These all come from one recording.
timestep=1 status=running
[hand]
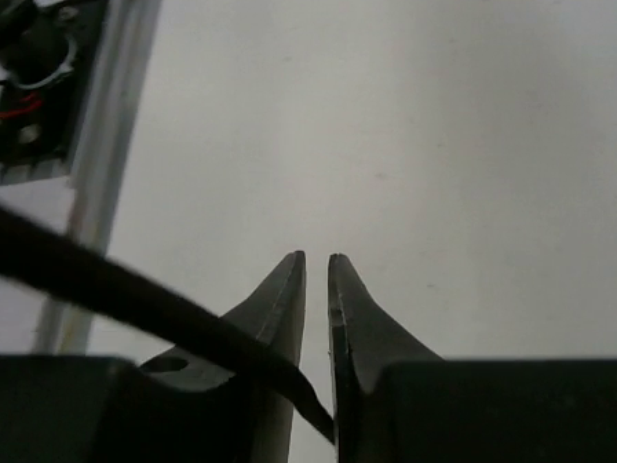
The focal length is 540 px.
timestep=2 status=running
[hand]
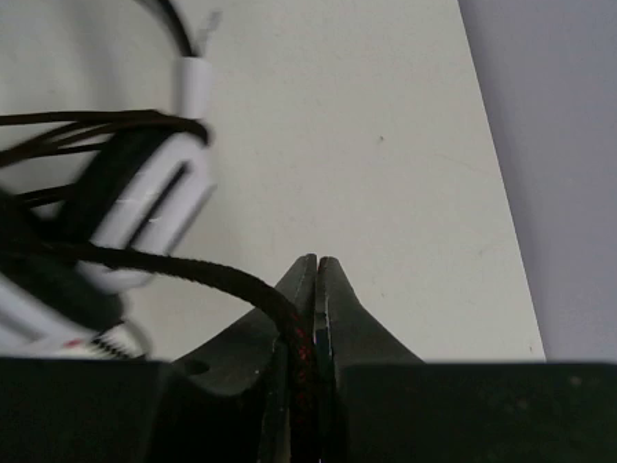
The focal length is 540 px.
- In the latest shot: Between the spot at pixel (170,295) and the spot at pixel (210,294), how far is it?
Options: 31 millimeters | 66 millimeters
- 31 millimeters
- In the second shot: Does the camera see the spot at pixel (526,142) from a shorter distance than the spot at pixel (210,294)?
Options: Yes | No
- No
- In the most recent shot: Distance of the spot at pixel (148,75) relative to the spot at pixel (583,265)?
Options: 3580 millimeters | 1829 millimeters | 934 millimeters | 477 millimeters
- 477 millimeters
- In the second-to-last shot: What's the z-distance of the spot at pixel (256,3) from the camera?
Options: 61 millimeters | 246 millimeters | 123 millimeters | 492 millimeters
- 492 millimeters
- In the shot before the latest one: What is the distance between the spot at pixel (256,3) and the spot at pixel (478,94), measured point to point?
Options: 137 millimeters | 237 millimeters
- 237 millimeters
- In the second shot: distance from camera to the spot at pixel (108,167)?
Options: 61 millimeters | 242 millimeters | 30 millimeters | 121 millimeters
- 242 millimeters
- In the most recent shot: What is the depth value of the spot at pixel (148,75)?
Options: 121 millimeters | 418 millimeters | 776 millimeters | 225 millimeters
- 418 millimeters
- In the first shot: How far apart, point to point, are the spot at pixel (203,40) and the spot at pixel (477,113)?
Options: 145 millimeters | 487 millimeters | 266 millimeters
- 266 millimeters
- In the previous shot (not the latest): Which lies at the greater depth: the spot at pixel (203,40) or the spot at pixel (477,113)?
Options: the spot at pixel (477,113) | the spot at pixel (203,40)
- the spot at pixel (203,40)
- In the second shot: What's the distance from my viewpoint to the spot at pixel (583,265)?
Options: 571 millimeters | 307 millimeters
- 571 millimeters
